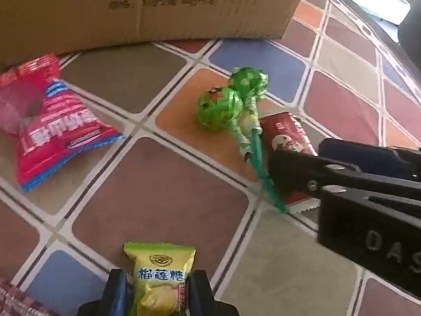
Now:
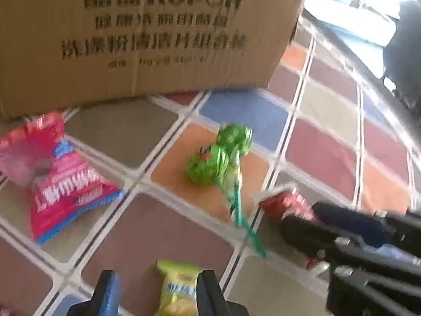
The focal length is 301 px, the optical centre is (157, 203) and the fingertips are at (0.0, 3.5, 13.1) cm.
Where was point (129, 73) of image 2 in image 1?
[132, 14]
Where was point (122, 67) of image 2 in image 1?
[124, 8]
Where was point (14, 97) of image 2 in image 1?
[7, 41]
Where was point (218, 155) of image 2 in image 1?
[230, 96]
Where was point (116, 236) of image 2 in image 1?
[113, 184]
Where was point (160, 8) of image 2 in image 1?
out of view
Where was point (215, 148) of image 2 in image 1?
[227, 90]
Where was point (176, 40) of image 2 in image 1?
out of view
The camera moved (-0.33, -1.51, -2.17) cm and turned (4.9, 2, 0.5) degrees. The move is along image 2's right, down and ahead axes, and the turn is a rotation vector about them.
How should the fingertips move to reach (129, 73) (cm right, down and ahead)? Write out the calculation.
Match in image 1: (132, 14)
Lens distortion: too large to triangulate
Depth by eye ≈ 19.5 cm
Right of the camera ≈ -2.0 cm
Down from the camera ≈ -9.0 cm
Offset = (right, down, depth) - fingertips = (-2.0, -9.0, 19.5) - (0.0, 3.5, 13.1) = (-2.0, -12.5, 6.4) cm
Is that point where the fingertips would close? no
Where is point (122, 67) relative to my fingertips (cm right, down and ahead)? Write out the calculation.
Match in image 1: (124, 8)
Lens distortion: too large to triangulate
Depth by eye ≈ 19.0 cm
Right of the camera ≈ -2.4 cm
Down from the camera ≈ -9.3 cm
Offset = (right, down, depth) - fingertips = (-2.4, -9.3, 19.0) - (0.0, 3.5, 13.1) = (-2.4, -12.8, 5.9) cm
Is that point where the fingertips would close? no
